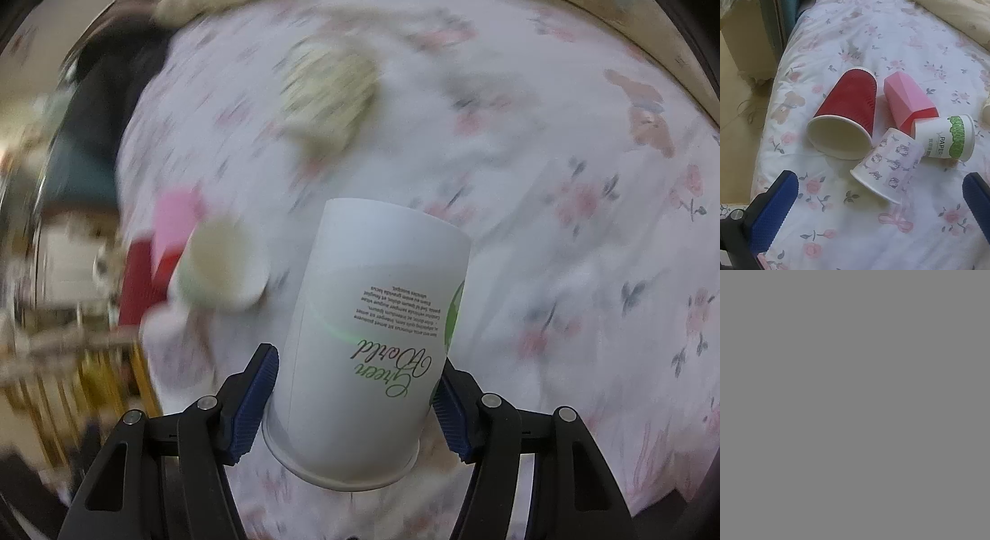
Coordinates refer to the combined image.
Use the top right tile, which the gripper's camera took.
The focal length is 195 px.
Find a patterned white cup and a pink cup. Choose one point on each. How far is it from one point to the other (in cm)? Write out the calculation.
Patterned white cup: at (888, 164), depth ≈ 20.3 cm
Pink cup: at (910, 101), depth ≈ 27.1 cm
Gap across the image ≈ 8.0 cm
Depth gap = 27.1 - 20.3 = 6.8 cm
Total distance = √(gap across the image² + depth gap²) = √(8.0² + 6.8²) = 10.5 cm
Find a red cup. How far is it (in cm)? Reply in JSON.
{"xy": [846, 113], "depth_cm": 22.2}
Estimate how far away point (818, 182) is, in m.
0.242
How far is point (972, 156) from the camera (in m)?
0.300
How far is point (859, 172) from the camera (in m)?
0.206
